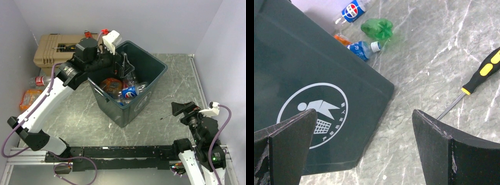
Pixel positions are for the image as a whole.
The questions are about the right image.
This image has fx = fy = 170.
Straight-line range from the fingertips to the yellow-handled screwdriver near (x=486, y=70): twenty-seven centimetres.
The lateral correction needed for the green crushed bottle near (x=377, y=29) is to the right.
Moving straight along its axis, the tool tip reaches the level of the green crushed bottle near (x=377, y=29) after thirty-six centimetres.
